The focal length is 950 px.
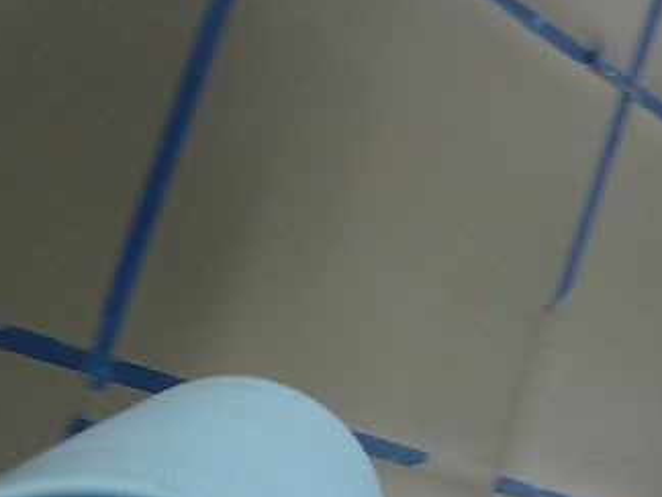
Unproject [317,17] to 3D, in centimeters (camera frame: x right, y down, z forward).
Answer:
(-0.6, -10.4, 43.0)

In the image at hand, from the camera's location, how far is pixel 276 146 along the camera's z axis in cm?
42.6

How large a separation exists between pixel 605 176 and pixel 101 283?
29.8cm

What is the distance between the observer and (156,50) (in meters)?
0.39

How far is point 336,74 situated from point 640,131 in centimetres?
21.1

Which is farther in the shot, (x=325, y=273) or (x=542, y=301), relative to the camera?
(x=542, y=301)

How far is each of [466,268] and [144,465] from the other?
1.242 ft

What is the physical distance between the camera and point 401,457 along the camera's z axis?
48.5 cm

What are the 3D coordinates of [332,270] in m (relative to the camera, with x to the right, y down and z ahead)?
(0.000, 0.011, 0.449)

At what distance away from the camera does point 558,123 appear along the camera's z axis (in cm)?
51.7

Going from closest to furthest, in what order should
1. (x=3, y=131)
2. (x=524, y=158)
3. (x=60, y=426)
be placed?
1. (x=3, y=131)
2. (x=60, y=426)
3. (x=524, y=158)

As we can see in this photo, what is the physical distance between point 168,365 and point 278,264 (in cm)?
6.8

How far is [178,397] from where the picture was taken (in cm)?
17.3

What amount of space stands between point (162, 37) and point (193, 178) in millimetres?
60

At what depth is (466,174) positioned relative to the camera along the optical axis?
0.49 m

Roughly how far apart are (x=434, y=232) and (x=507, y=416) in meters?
0.12

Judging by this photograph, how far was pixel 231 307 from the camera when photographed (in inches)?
16.67

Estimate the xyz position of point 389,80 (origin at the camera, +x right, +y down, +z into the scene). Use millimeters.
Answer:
(28, -80, 454)

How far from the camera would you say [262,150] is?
1.387 feet

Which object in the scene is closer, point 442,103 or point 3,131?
point 3,131

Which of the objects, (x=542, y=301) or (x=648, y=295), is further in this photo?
(x=648, y=295)

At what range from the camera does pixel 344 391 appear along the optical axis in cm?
46.0

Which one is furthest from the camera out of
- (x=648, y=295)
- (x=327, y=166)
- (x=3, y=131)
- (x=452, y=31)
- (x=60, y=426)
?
(x=648, y=295)
